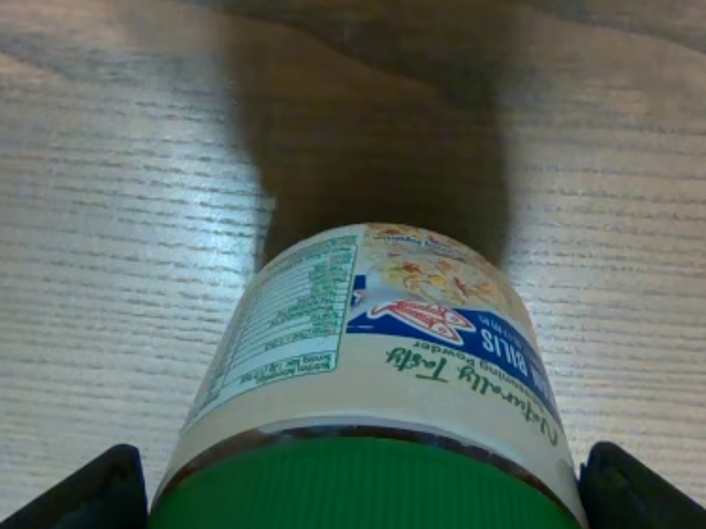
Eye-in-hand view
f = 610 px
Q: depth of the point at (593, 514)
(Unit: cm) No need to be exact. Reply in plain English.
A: From the viewpoint of this photo, the point at (593, 514) is 8 centimeters away.
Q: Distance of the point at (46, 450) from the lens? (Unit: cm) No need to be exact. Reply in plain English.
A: The estimated depth of the point at (46, 450) from the camera is 18 centimeters.
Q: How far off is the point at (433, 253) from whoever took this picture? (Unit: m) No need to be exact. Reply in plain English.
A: In camera coordinates, the point at (433, 253) has a depth of 0.11 meters.
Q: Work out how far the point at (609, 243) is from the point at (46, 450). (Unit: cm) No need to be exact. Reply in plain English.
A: Measured point to point, the point at (609, 243) and the point at (46, 450) are 17 centimeters apart.
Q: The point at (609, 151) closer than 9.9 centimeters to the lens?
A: no
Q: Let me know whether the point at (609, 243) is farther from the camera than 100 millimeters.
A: yes
